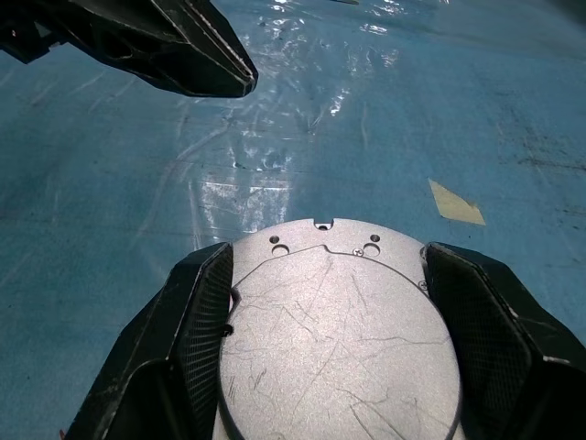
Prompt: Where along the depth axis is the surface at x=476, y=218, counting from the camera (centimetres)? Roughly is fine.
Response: 19 centimetres from the camera.

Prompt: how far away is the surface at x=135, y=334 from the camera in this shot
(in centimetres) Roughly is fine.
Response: It's roughly 7 centimetres from the lens.

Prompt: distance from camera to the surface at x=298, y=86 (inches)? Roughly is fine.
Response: Its depth is about 10 inches.

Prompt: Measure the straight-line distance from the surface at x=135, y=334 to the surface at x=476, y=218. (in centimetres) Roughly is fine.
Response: Close to 18 centimetres.

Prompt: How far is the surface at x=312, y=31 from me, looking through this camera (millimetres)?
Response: Roughly 301 millimetres.

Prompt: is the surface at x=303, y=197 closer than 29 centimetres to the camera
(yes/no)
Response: yes

